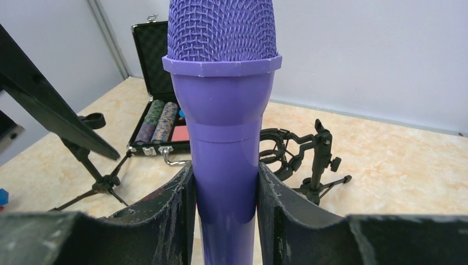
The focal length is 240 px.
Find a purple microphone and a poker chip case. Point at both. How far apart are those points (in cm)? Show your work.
Purple microphone: at (221, 62), depth ≈ 8.4 cm
Poker chip case: at (150, 31), depth ≈ 63.8 cm
Gap in the image plane ≈ 33.4 cm
Depth gap = 63.8 - 8.4 = 55.4 cm
Straight-line distance = √(gap in the image plane² + depth gap²) = √(33.4² + 55.4²) = 64.7 cm
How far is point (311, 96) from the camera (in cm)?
69.1
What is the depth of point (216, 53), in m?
0.09
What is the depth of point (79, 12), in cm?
77.1
